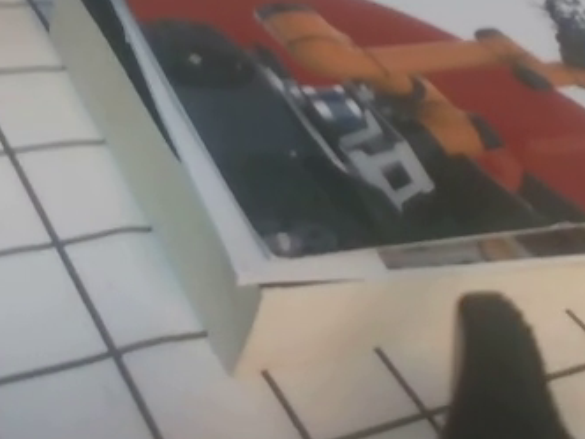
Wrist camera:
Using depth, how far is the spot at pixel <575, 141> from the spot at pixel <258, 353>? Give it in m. roughly 0.154 m
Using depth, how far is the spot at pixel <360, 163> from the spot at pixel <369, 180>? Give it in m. roughly 0.009 m
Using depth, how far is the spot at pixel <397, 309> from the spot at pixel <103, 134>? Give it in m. roughly 0.129 m
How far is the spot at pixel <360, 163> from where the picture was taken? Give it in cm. The camera is 34.3 cm from the spot at pixel <360, 163>.
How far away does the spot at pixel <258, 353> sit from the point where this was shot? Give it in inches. 12.1 in or so.
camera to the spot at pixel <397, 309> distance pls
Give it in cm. 32.0 cm, roughly.
